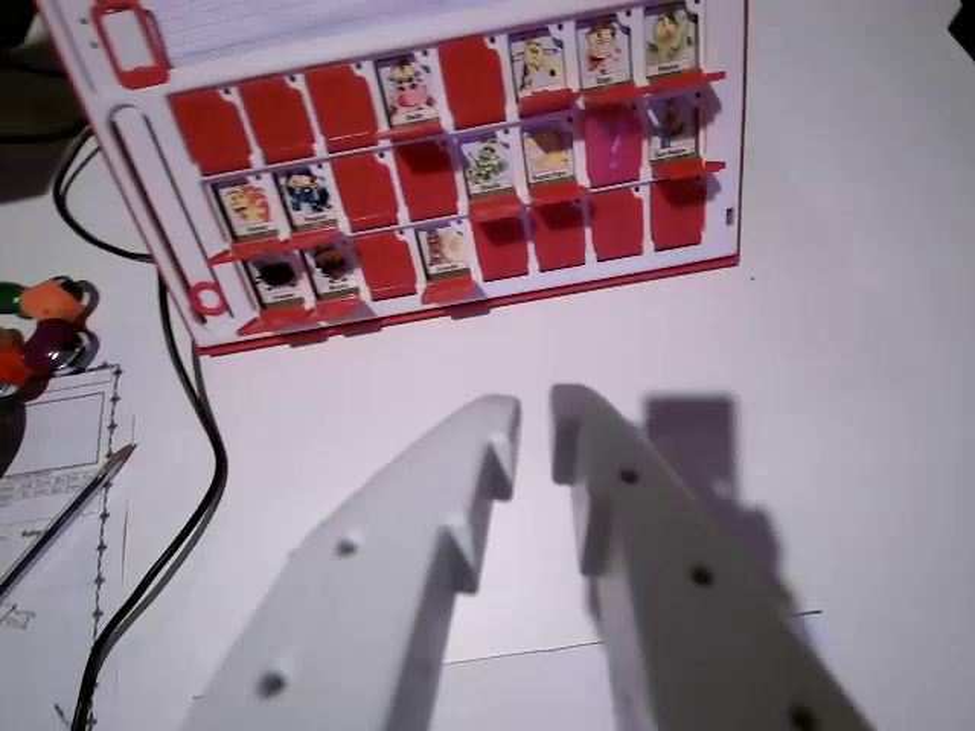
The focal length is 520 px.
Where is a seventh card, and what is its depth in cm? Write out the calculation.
Pixel: (616, 146)
Edge pixels: (585, 148), (641, 140)
Size in pixels = sqrt((641 - 585)**2 + (148 - 140)**2) = 57 px
Physical size ~ 2.7 cm
Distance from the camera = focal length * physical size / size in pixels = 520 * 2.7 / 57 = 24.6 cm
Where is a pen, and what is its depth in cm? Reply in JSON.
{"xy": [67, 512], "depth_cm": 28.5}
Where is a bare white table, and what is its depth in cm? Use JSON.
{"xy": [853, 351], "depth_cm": 27.7}
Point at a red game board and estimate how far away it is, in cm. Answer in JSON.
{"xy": [457, 154], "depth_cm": 26.1}
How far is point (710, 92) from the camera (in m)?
0.251
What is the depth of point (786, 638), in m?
0.053
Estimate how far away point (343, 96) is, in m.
0.246
